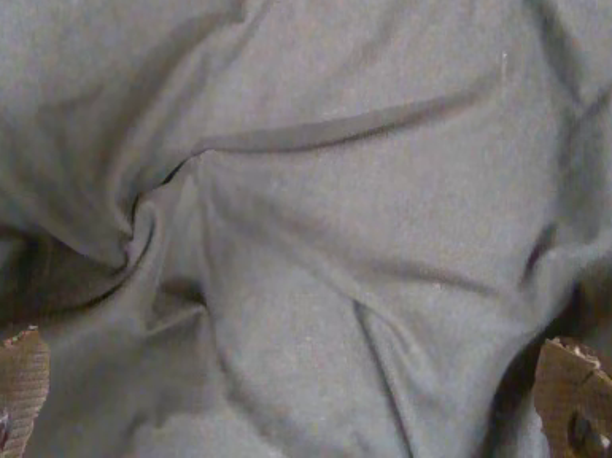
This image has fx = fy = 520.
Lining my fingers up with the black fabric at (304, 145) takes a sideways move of 0.6 centimeters right.
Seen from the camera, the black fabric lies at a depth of 28.5 centimeters.
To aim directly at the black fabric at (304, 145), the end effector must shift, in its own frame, down.
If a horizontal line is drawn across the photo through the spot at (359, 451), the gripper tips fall above it.
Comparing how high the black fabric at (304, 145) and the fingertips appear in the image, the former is higher.
